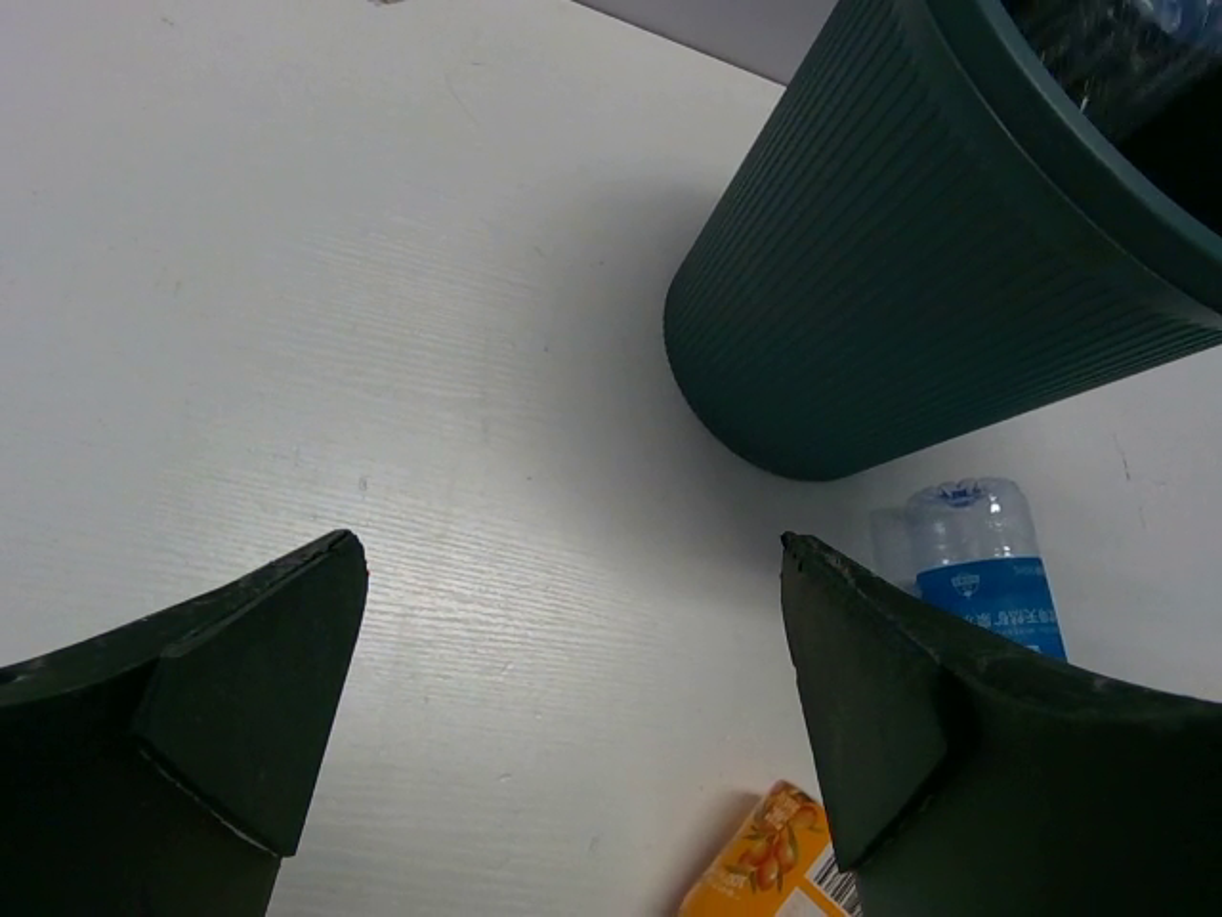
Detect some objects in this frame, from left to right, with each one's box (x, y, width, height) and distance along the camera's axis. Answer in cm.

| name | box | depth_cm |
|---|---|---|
| dark green trash bin | [664, 0, 558, 480] | 23.9 |
| orange juice carton | [678, 781, 185, 136] | 29.1 |
| clear plastic water bottle | [905, 478, 160, 181] | 38.7 |

